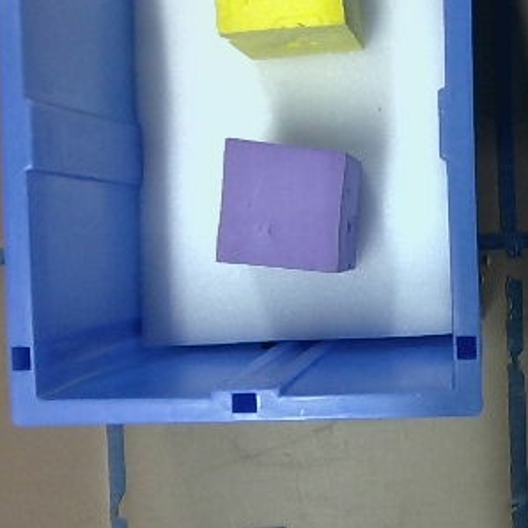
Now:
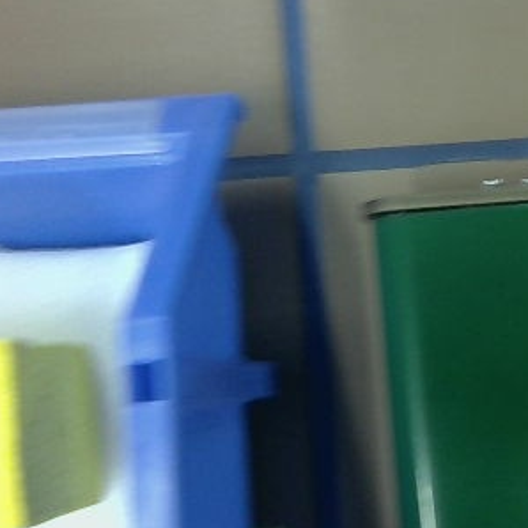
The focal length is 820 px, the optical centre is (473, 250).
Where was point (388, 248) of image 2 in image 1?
out of view
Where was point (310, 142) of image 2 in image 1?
out of view
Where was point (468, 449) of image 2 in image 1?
out of view
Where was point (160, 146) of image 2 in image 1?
out of view
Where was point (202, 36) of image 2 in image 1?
out of view
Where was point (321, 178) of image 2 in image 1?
out of view
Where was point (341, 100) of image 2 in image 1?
out of view
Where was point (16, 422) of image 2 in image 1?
out of view
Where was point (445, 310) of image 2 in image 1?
out of view
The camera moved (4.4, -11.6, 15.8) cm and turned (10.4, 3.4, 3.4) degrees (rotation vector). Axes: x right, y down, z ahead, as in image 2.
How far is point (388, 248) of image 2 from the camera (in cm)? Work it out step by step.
In image 1: out of view, so can't triangulate
Depth by eye ≈ 28.0 cm
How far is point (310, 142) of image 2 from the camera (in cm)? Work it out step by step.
In image 1: out of view, so can't triangulate
Depth by eye ≈ 35.0 cm
